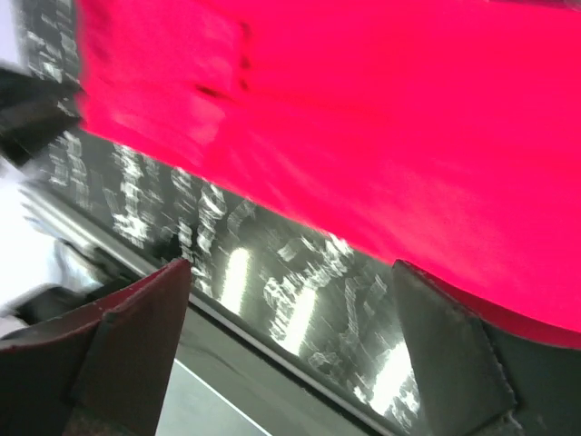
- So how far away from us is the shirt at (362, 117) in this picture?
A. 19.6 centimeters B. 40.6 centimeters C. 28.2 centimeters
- C
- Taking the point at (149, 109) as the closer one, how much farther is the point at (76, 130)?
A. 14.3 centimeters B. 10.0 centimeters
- B
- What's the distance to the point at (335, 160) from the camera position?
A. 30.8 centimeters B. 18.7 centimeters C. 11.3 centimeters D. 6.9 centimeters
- A
